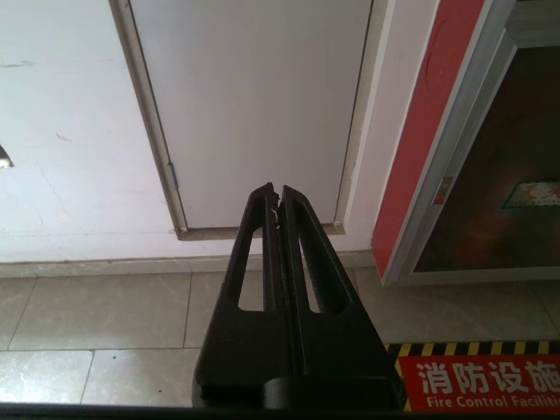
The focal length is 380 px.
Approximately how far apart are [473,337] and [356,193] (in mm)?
610

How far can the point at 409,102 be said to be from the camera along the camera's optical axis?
0.962m

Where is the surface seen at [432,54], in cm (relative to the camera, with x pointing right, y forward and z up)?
(32.2, 84.1, 33.1)

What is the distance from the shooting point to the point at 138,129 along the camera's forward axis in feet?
3.150

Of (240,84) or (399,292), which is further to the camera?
(399,292)

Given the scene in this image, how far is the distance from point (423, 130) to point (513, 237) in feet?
1.467

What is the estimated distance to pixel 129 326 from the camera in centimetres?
127.1

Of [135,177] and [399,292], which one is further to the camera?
[399,292]

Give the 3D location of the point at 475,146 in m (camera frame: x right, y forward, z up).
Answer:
(0.410, 0.842, 0.134)

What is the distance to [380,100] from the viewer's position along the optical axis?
957mm

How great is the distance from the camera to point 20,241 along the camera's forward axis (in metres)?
1.257

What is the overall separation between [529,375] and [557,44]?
97.5 centimetres

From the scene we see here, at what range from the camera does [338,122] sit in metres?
1.037

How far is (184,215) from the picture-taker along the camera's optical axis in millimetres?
1260

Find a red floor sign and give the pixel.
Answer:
[494,382]

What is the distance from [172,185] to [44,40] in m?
0.509

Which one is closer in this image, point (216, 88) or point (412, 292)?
point (216, 88)

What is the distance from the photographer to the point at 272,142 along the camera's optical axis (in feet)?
3.492
